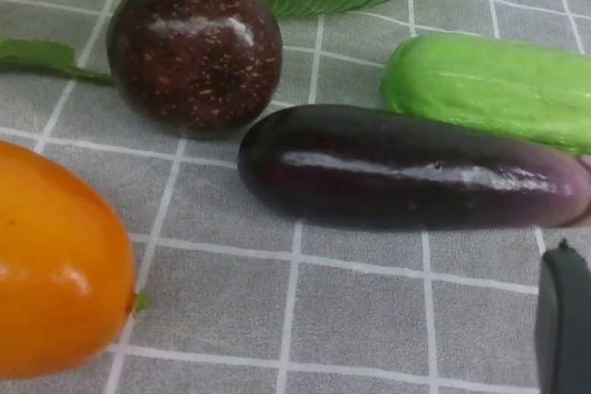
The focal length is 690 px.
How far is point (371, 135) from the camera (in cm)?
24.3
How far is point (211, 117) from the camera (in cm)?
25.2
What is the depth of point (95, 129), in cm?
26.6
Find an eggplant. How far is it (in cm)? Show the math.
Pixel: (418, 166)
Opposite edges: (433, 229), (444, 123)
Apparent size = sqrt((444 - 433)^2 + (229 - 123)^2) = 107 px
Real size: about 4.0 cm
Depth = focal length * real size / apparent size = 690 * 4.0 / 107 = 25.8 cm
